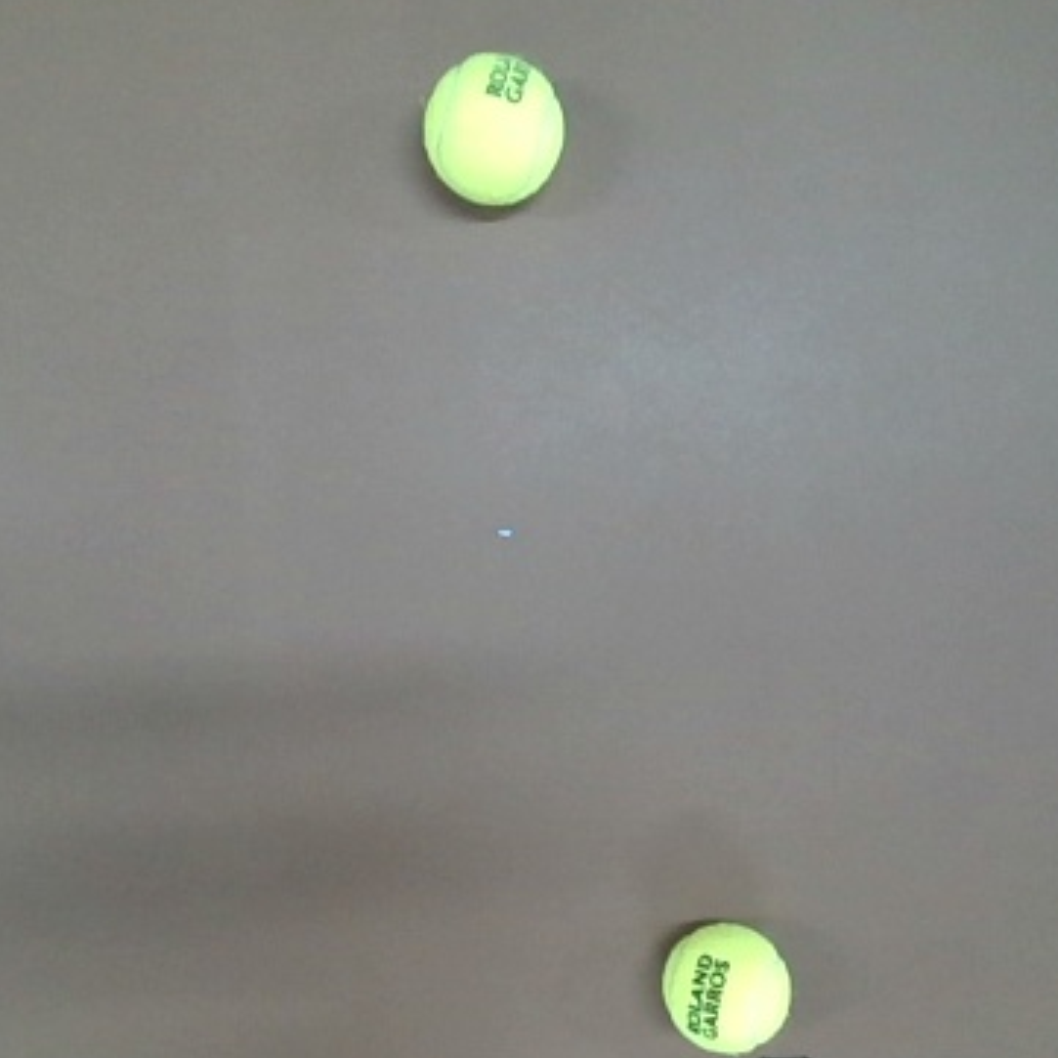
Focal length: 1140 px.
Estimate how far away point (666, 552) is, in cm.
61.8
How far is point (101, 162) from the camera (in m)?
0.587
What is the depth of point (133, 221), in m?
0.591
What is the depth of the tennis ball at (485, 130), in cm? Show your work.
True size ≈ 6.7 cm
Edge pixels: (426, 130), (564, 130)
Size in the image = 564 - 426 = 138 px
Distance = focal length * true size / size in the image = 1140 * 6.7 / 138 = 55.3 cm
